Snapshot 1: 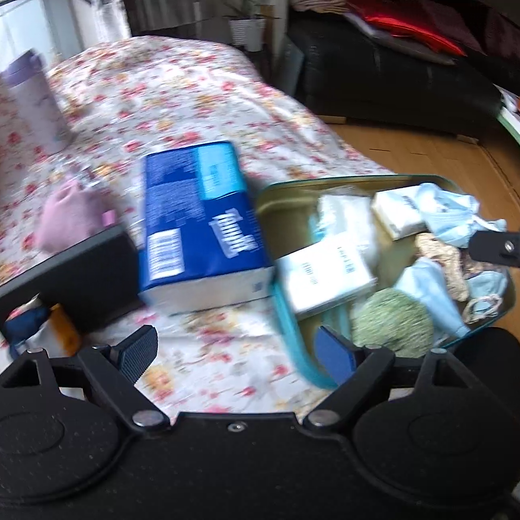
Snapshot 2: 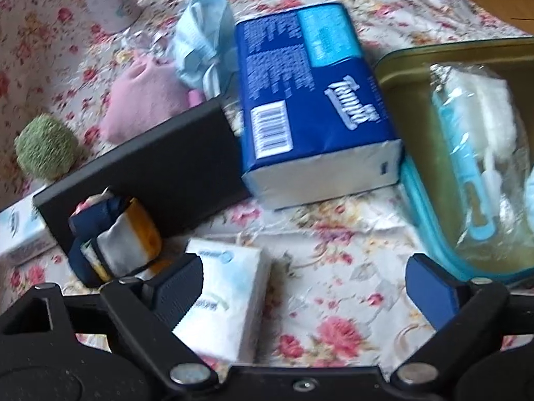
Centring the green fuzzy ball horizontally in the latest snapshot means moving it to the right.
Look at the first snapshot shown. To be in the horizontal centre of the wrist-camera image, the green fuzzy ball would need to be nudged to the left.
